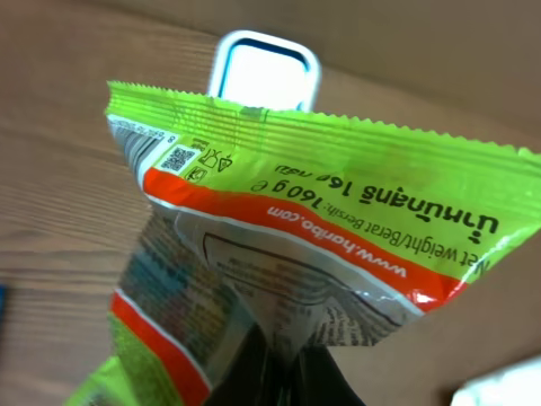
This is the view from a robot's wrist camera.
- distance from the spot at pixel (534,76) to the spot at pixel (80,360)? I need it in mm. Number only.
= 526
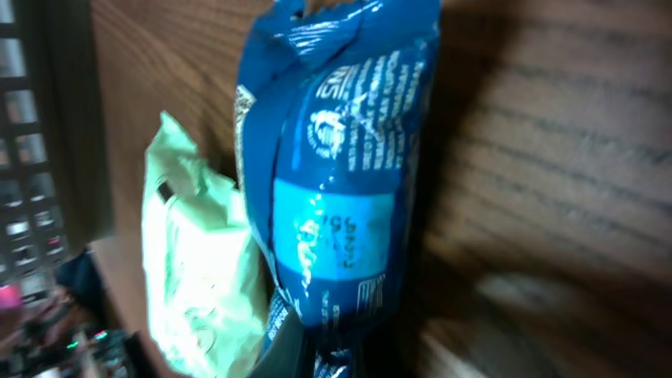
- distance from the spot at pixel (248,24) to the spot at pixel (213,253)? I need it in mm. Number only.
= 79
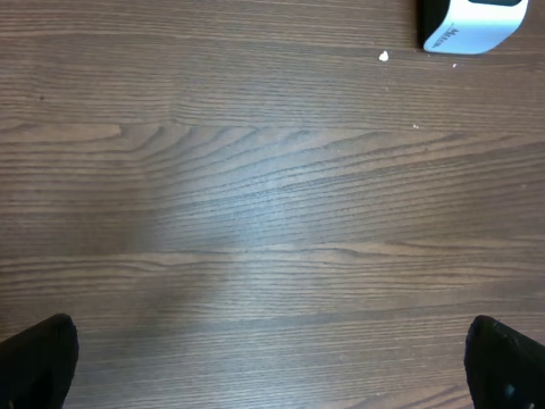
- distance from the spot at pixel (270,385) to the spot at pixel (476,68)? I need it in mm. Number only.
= 422
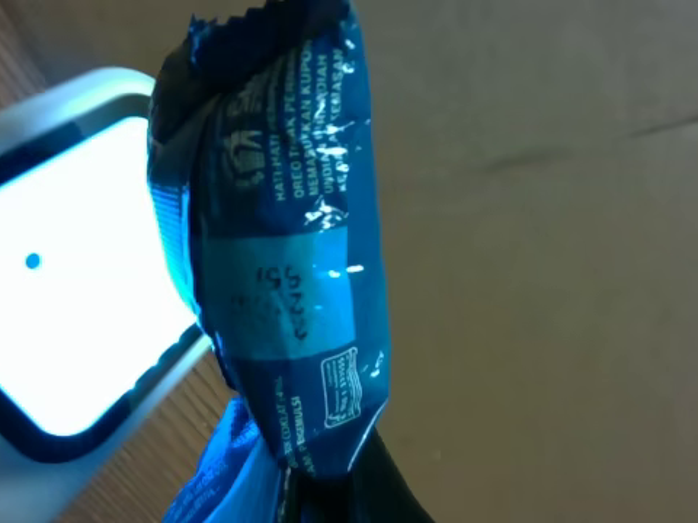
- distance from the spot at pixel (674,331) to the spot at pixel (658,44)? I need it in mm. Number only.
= 138
